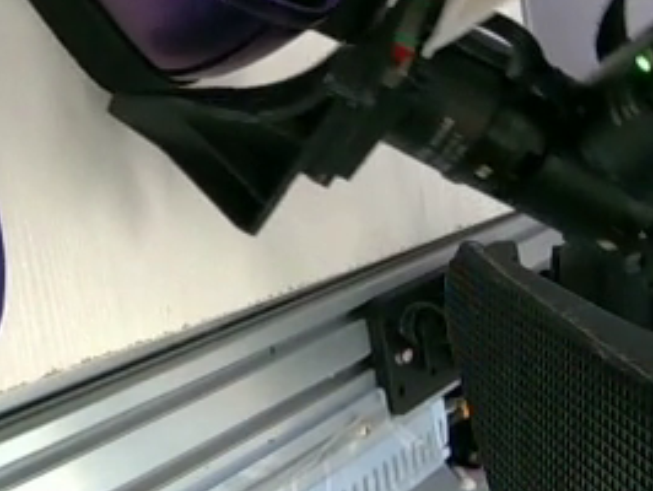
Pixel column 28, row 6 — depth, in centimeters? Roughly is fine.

approx. 38 cm

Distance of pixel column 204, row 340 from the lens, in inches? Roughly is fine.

approx. 18 in

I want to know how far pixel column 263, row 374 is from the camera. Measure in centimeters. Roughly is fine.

approx. 50 cm

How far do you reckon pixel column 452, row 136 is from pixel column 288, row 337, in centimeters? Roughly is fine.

approx. 18 cm

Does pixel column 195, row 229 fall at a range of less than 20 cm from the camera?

no

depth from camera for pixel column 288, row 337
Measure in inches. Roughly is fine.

approx. 20 in

